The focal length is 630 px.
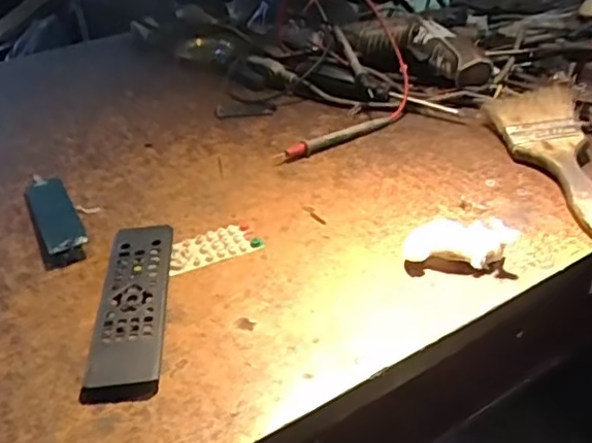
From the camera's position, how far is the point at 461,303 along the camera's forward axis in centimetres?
39.4

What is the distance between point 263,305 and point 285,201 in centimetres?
11.8

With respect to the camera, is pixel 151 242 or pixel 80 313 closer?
pixel 80 313

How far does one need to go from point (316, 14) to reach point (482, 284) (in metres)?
0.445

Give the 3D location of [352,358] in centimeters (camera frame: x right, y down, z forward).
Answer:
(3.2, 7.7, 35.6)

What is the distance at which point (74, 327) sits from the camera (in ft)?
1.254

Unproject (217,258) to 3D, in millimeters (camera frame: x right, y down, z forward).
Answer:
(-54, 25, 430)

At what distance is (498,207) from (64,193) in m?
0.333

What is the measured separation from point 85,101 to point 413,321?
1.403ft

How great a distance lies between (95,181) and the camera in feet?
1.720

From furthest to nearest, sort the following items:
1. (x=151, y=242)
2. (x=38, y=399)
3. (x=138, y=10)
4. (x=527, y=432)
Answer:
(x=138, y=10) → (x=527, y=432) → (x=151, y=242) → (x=38, y=399)

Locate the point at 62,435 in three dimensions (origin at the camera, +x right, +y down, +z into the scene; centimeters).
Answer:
(-11.7, 10.8, 31.9)

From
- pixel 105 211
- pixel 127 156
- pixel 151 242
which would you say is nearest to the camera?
pixel 151 242

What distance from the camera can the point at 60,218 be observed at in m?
0.463

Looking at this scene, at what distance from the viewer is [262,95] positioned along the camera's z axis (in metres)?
0.648

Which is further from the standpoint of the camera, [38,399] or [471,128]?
[471,128]

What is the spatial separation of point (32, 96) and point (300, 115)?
0.289 metres

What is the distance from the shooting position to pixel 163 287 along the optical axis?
0.403m

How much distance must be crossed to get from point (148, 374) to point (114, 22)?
3.996ft

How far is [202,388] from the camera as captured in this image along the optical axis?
0.342 metres

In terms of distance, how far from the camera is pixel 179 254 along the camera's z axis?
0.430m

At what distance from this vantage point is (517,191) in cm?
49.3

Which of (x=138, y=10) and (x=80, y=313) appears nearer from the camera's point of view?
(x=80, y=313)
